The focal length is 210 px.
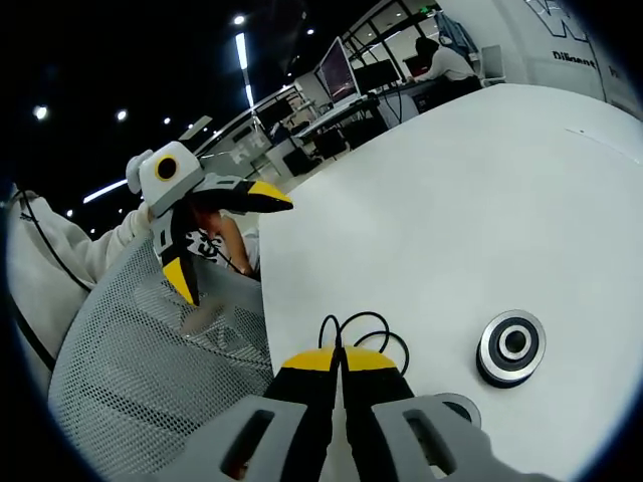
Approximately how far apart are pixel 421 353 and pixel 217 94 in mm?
4880

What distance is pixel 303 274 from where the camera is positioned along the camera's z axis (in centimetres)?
24.4

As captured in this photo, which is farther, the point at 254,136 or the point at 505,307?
the point at 254,136

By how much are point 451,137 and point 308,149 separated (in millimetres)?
3727

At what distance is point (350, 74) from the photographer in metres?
0.52

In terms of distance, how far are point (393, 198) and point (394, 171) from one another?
84 millimetres

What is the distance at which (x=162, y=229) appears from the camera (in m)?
0.17

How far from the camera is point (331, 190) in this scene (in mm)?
393

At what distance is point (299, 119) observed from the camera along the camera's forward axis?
143.81 inches

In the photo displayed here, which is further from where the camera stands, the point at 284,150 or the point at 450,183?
the point at 284,150

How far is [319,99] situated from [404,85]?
9.897 feet

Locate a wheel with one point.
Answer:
[511,348]

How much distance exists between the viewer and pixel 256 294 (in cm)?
27.9

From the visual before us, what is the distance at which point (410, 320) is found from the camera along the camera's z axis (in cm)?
13.8

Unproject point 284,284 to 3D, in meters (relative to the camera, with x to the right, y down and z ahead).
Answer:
(-0.055, 0.045, 0.249)

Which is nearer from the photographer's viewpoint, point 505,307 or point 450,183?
point 505,307

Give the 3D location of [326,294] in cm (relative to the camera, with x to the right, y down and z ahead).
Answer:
(-0.5, 4.6, 20.2)

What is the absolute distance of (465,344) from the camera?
0.10 meters
